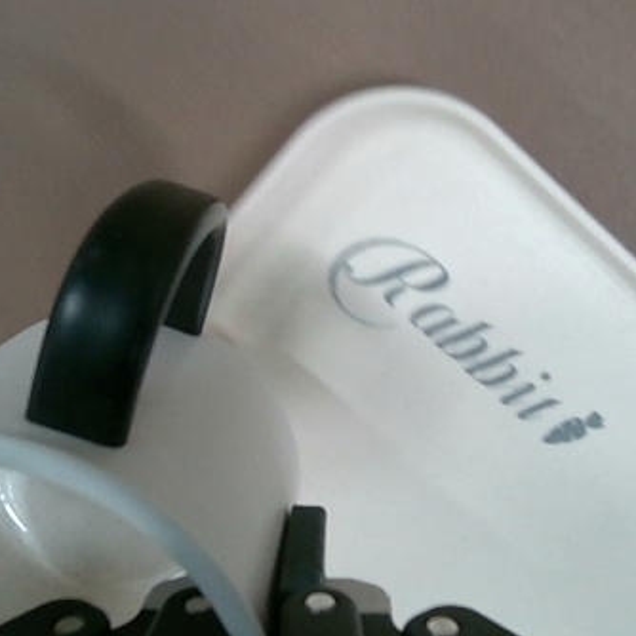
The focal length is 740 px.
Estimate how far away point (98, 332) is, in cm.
10.9
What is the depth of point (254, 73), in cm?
19.2
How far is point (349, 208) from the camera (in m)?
0.193
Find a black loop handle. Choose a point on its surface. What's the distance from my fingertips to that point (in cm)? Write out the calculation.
Where the fingertips would meet: pixel (279, 574), depth ≈ 16.4 cm
Black loop handle: pixel (143, 269), depth ≈ 11.3 cm
Forward = object depth − fingertip depth = 11.3 − 16.4 = -5.1 cm
Right of the fingertips ≈ -1.7 cm
Down from the fingertips ≈ -6.6 cm
Straight-line distance = √(forward² + right² + down²) = √((-5.1)² + (-1.7)² + (-6.6)²) = 8.5 cm
